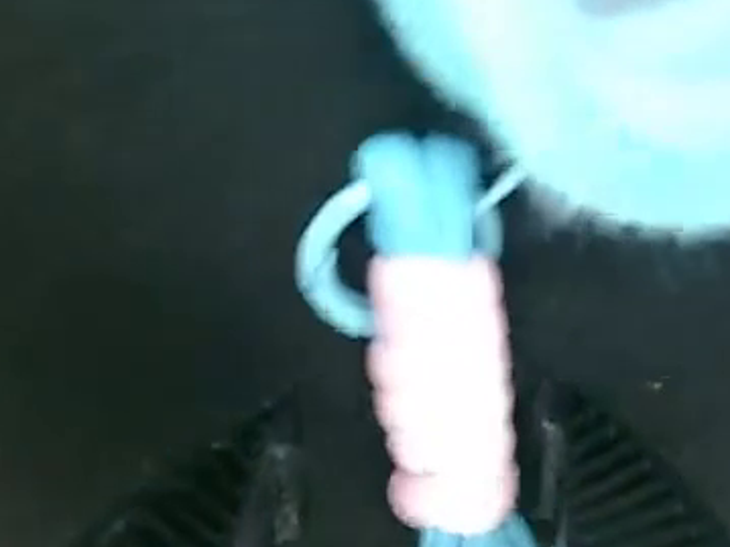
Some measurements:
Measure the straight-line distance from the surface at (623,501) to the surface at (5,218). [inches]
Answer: 3.1 inches
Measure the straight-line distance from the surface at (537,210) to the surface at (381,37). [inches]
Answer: 1.2 inches
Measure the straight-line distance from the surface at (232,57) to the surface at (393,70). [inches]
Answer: 0.7 inches
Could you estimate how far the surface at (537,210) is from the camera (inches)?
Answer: 4.6 inches
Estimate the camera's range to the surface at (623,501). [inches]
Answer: 4.1 inches
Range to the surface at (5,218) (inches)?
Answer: 4.3 inches
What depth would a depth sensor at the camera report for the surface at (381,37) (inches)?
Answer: 4.2 inches
